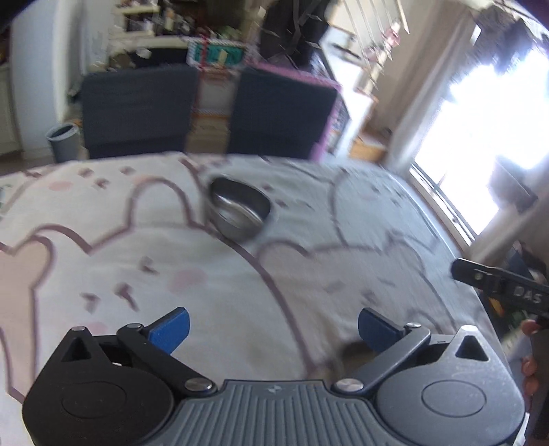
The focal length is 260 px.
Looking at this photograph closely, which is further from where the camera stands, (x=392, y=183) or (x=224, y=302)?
(x=392, y=183)

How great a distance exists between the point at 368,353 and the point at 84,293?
1.181 feet

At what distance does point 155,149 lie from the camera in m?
0.760

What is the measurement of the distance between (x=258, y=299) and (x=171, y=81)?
2.294 feet

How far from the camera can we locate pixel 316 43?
1337mm

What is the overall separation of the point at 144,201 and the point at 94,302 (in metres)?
0.178

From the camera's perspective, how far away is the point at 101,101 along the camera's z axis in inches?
21.07

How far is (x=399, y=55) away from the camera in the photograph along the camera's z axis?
6.274ft

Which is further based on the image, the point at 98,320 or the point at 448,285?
the point at 448,285

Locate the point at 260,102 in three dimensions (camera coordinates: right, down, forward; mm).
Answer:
(-45, -526, 800)

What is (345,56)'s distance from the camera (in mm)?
1517

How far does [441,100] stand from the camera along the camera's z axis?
6.174ft

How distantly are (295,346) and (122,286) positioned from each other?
215 mm

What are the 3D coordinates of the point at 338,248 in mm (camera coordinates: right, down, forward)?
(103, -3, 399)

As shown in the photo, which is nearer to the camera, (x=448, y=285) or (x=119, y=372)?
(x=119, y=372)

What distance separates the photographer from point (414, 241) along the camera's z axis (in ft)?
1.561

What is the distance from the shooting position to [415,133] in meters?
2.161

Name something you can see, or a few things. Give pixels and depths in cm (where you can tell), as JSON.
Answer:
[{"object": "grey bin", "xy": [63, 141]}, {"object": "bear-print tablecloth", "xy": [103, 247], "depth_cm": 28.7}, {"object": "steel bowl", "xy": [238, 209], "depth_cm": 38.8}]
